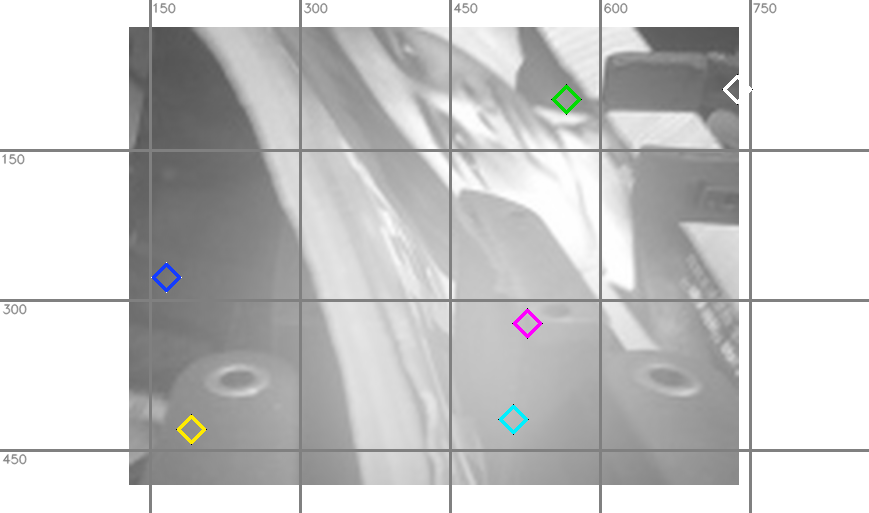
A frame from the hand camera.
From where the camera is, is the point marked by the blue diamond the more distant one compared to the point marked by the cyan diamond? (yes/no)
yes
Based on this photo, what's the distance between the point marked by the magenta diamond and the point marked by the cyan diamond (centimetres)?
around 1.1 cm
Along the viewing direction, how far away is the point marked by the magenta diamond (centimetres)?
around 7.7 cm
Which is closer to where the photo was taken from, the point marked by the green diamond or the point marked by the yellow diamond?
the point marked by the yellow diamond
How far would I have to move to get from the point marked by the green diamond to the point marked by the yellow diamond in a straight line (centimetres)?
around 23.9 cm
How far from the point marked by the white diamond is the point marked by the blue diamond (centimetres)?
around 25.4 cm
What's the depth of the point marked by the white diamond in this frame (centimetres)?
around 32.0 cm
